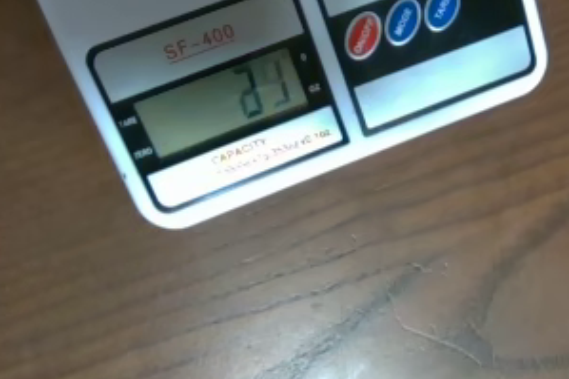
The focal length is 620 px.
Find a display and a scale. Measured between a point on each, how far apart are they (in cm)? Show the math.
Display: at (250, 94), depth ≈ 19.8 cm
Scale: at (280, 40), depth ≈ 19.6 cm
Offset in the image plane ≈ 1.9 cm
Depth offset = 19.8 − 19.6 = 0.2 cm
Total distance = √(offset in the image plane² + depth offset²) = √(1.9² + 0.2²) = 1.9 cm
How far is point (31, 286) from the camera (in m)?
0.21
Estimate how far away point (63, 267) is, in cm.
21.2
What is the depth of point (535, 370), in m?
0.26
